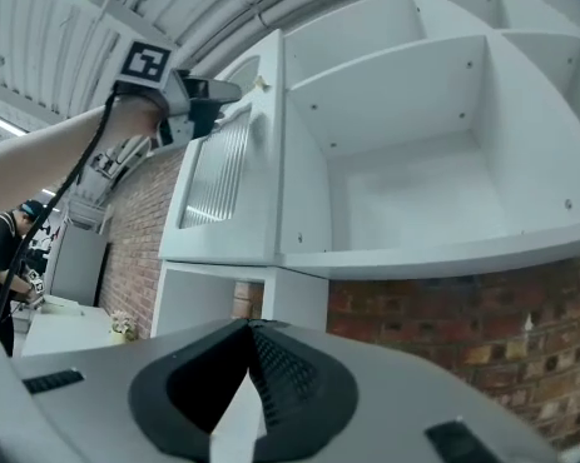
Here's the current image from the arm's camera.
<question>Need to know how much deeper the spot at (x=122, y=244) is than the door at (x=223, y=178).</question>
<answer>1043mm</answer>
